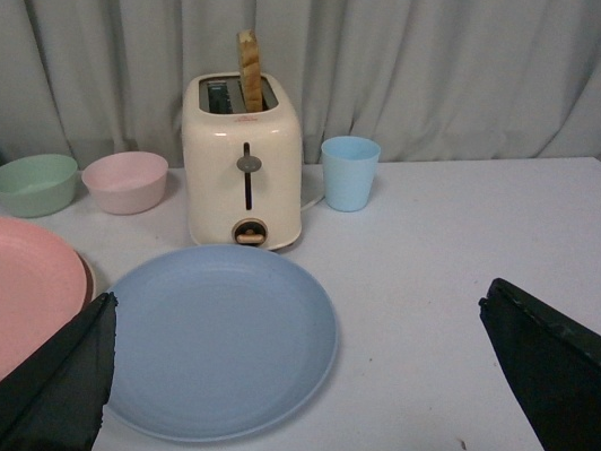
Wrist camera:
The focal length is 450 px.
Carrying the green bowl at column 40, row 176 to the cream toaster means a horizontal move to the right in the frame.
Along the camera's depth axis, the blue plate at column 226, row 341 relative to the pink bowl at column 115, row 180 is closer.
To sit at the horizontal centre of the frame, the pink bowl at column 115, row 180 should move right.
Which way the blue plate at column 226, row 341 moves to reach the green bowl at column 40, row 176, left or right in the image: left.
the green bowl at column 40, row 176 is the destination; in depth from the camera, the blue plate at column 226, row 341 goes farther
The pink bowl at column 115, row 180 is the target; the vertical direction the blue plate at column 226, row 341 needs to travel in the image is up.
